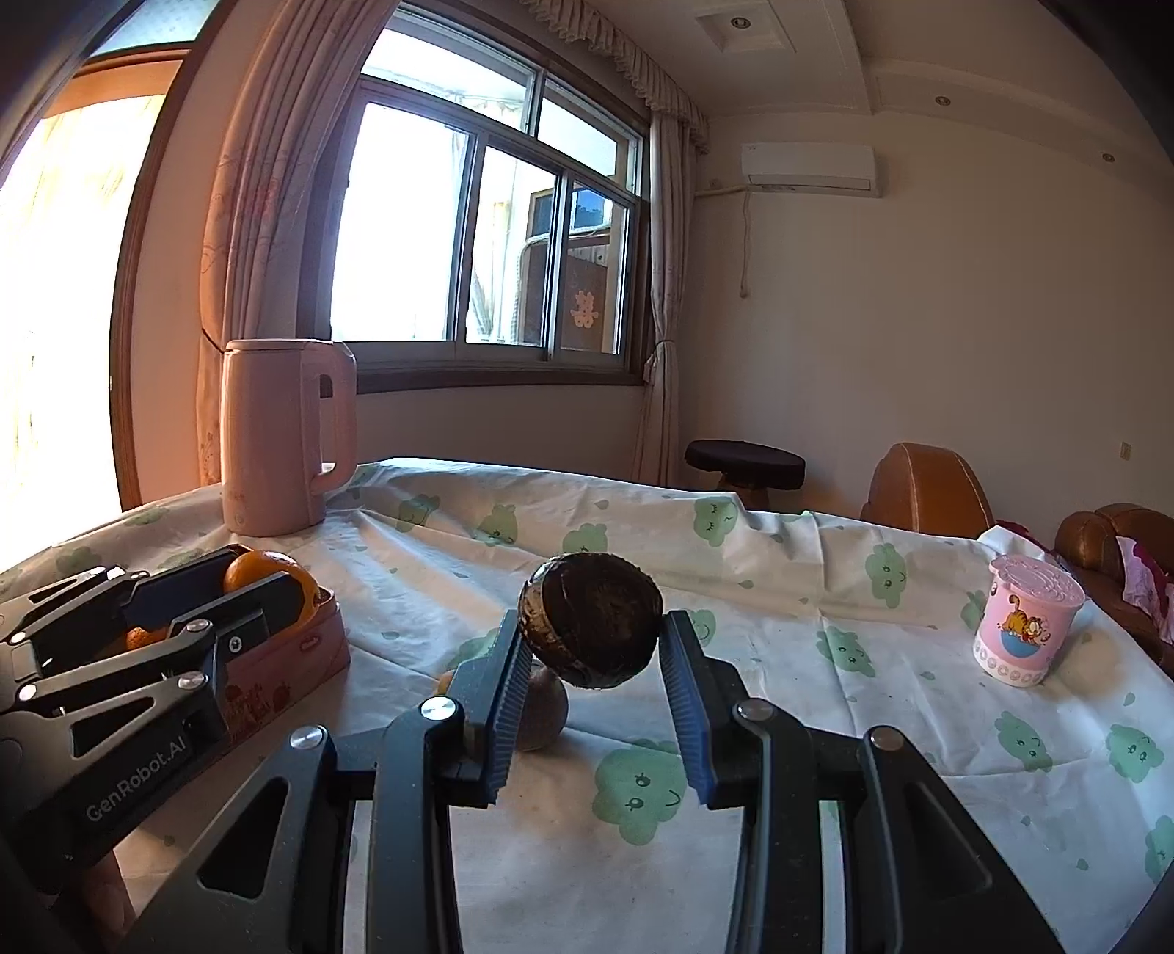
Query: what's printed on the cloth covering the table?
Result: Green cloud-like shapes with smiling faces
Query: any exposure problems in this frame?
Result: Yes, window and doorway are blown out
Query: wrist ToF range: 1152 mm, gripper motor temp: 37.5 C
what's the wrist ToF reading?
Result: The wrist ToF range reads 1152 mm.
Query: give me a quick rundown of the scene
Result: A gripper holds a dark brown round object above a table with a patterned cloth, and a second gripper is at the left by a box with orange fruit. A pink kettle-like jug and a pink lidded cup are also on the table. Behind it are a curtained window, a wall-mounted air conditioner and brown leather-look seating.
Query: will need to grip the dark brown round fruit @ (591, 621), how wide is it
Answer in inches. Digits only.
Result: 1.4
